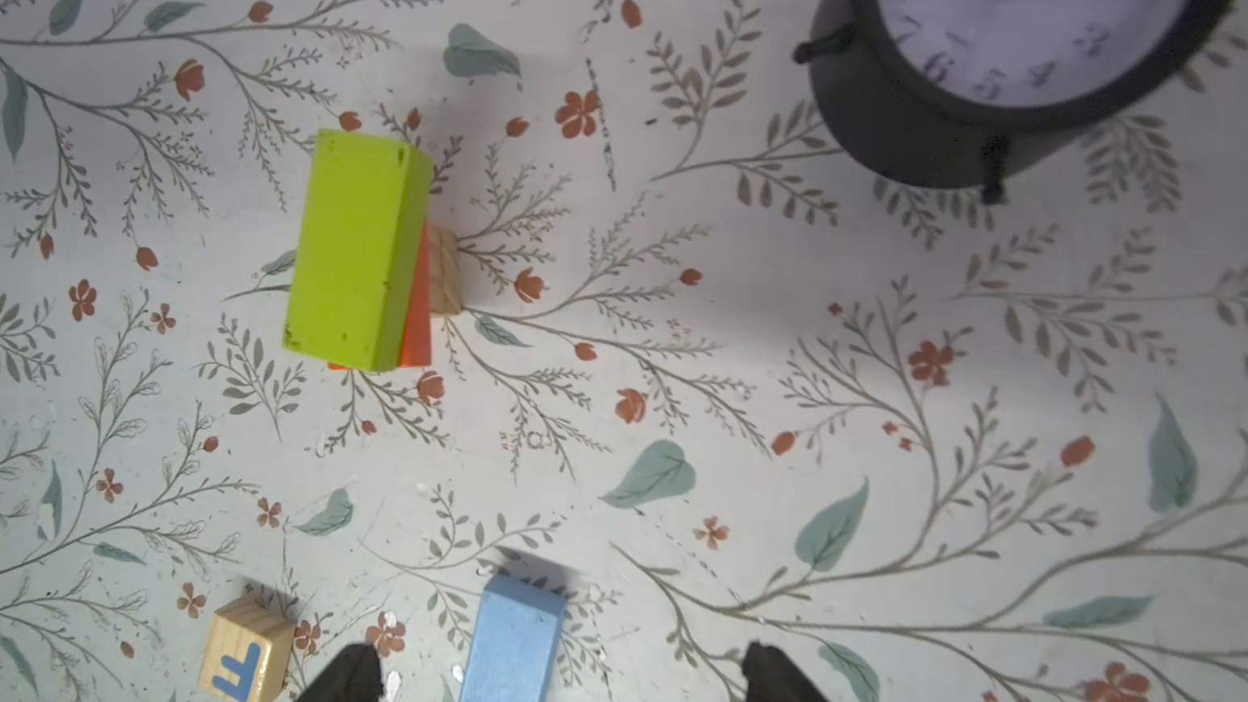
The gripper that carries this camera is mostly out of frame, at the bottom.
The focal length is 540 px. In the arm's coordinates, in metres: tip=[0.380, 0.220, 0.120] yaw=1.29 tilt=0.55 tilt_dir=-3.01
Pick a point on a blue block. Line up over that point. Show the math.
Blue block: at (522, 612)
Spot straight below the gripper: (626, 528)
Gap right in the picture: about -0.035 m
Gap up in the picture: about -0.026 m
Picture right, in the arm's axes = (cos(yaw), sin(yaw)) = (cos(1.29), sin(1.29)) = (0.277, 0.961)
Picture up, in the arm's axes = (-sin(yaw), cos(yaw)) = (-0.961, 0.277)
Move = gap right * picture right + gap up * picture up = -0.035 * (0.277, 0.961) + (-0.026) * (-0.961, 0.277) = (0.015, -0.041) m
New position = tip + move = (0.380, 0.220) + (0.015, -0.041) = (0.395, 0.179) m
Length of the move = sqrt(0.015^2 + (-0.041)^2) = 0.044 m
Lined up before the move (within 0.02 m)? 0.044 >= 0.02, so no
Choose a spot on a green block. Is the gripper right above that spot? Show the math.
Green block: at (366, 205)
Spot straight below the gripper: (626, 528)
Gap right in the picture: about -0.063 m
Gap up in the picture: about 0.095 m
Picture right, in the arm's axes = (cos(yaw), sin(yaw)) = (cos(1.29), sin(1.29)) = (0.277, 0.961)
Picture up, in the arm's axes = (-sin(yaw), cos(yaw)) = (-0.961, 0.277)
Move = gap right * picture right + gap up * picture up = -0.063 * (0.277, 0.961) + 0.095 * (-0.961, 0.277) = (-0.109, -0.034) m
New position = tip + move = (0.380, 0.220) + (-0.109, -0.034) = (0.271, 0.186) m
Length of the move = sqrt((-0.109)^2 + (-0.034)^2) = 0.114 m
Lined up (within 0.02 m)? 0.114 >= 0.02, so no
